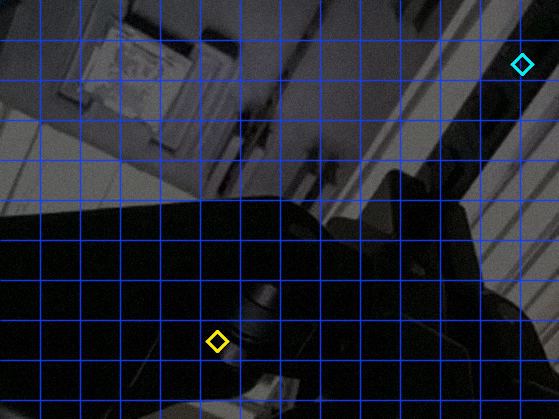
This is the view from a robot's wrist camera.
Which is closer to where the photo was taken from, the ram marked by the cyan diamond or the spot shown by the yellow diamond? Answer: the spot shown by the yellow diamond
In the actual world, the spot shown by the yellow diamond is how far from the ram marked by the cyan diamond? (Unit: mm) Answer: 75 mm
